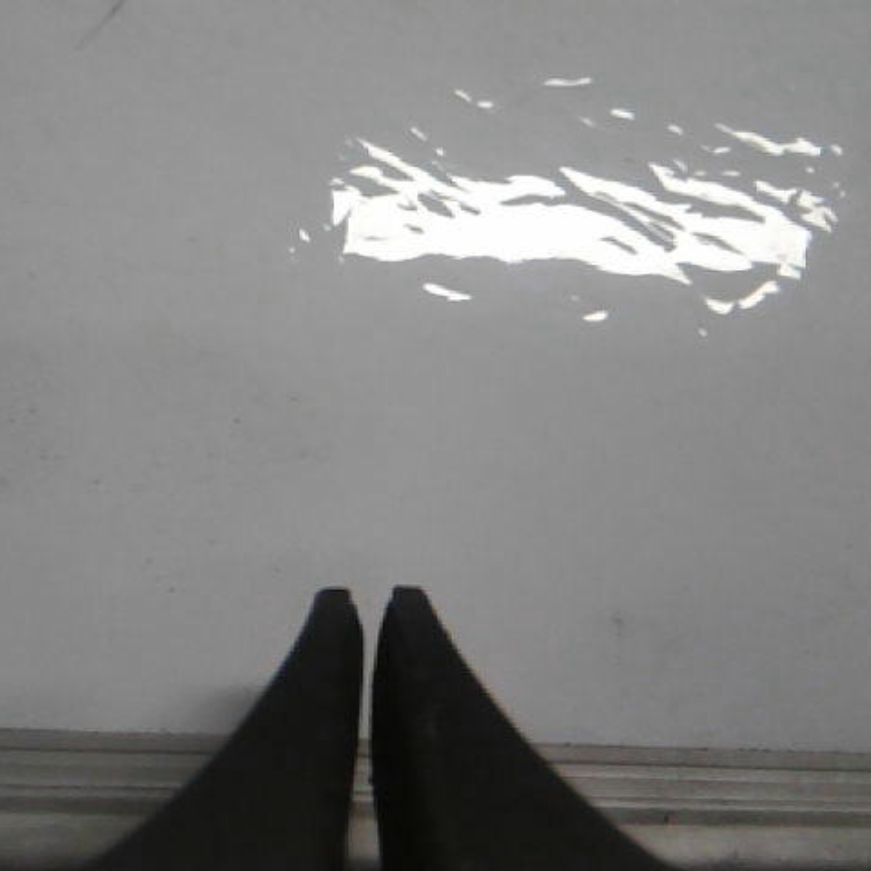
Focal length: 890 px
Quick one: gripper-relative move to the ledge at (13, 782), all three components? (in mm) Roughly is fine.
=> left: 54 millimetres, down: 30 millimetres, forward: 10 millimetres
